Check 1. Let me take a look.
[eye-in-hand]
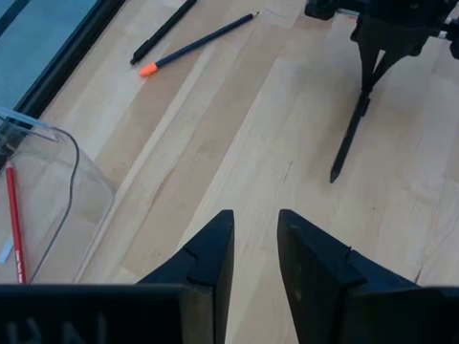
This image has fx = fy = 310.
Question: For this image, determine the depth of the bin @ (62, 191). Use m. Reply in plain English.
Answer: The distance between the lens and the bin @ (62, 191) is 0.363 metres.

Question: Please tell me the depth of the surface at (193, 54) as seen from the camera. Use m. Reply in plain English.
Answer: Looking through the camera, the surface at (193, 54) is about 0.420 metres away.

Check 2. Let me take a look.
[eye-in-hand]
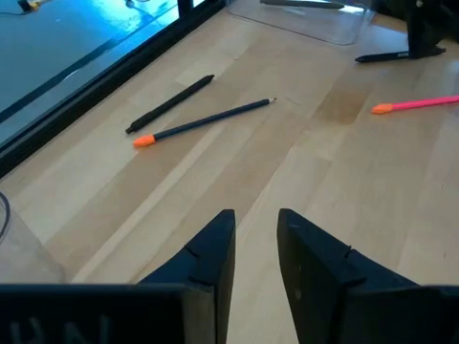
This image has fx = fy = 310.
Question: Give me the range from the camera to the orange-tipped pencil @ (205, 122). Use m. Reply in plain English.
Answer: The camera depth at the orange-tipped pencil @ (205, 122) is 0.375 metres.

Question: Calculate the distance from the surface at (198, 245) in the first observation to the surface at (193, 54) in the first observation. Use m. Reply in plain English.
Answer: A string stretched from the surface at (198, 245) in the first observation to the surface at (193, 54) in the first observation would measure 0.388 metres.

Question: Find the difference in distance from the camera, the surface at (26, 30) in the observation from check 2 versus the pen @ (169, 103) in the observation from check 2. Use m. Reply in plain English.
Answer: The difference in camera distance, the surface at (26, 30) in the observation from check 2 minus the pen @ (169, 103) in the observation from check 2, is 1.767 metres.

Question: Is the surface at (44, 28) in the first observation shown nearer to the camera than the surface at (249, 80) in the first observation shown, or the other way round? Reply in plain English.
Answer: Comparing how far the surface at (249, 80) in the first observation shown and the surface at (44, 28) in the first observation shown are from the camera, the nearer is the surface at (249, 80) in the first observation shown.

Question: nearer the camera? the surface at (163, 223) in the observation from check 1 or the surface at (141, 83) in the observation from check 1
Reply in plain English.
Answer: Weighing the surface at (163, 223) in the observation from check 1 against the surface at (141, 83) in the observation from check 1 for camera distance, the nearer is the surface at (163, 223) in the observation from check 1.

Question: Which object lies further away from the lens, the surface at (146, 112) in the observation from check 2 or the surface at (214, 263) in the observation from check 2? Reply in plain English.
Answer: Between the surface at (146, 112) in the observation from check 2 and the surface at (214, 263) in the observation from check 2, the object deeper in the scene is the surface at (146, 112) in the observation from check 2.

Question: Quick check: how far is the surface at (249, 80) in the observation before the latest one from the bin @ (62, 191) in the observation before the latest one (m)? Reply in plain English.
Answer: Straight-line distance, the surface at (249, 80) in the observation before the latest one to the bin @ (62, 191) in the observation before the latest one: 0.267 metres.

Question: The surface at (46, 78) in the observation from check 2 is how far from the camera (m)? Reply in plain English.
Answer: The surface at (46, 78) in the observation from check 2 has a depth from the camera of 1.846 metres.

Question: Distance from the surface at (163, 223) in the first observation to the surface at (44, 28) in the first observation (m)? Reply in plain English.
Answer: The direct distance between the surface at (44, 28) in the first observation and the surface at (163, 223) in the first observation works out to 1.674 metres.

